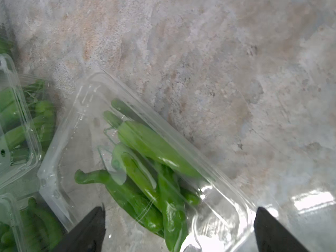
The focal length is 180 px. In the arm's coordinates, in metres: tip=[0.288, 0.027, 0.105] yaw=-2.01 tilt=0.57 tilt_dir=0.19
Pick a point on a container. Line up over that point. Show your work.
Container: at (226, 204)
Where the gripper would land: (216, 166)
Offset right in the image ≈ 0.010 m
Offset up in the image ≈ -0.035 m
Image right, in the arm's axes = (cos(yaw), sin(yaw)) = (cos(-2.01), sin(-2.01)) = (-0.425, -0.905)
Image up, in the arm's axes = (-sin(yaw), cos(yaw)) = (0.905, -0.425)
Move = offset right × image right + offset up × image up = 0.010 × (-0.425, -0.905) + (-0.035) × (0.905, -0.425) = (-0.036, 0.006) m
Goal = tip + move = (0.288, 0.027) + (-0.036, 0.006) = (0.252, 0.033) m
Length of the move = √((-0.036)² + 0.006²) = 0.036 m
Lined up before moving (within 0.02 m)? 0.036 ≥ 0.02, so no
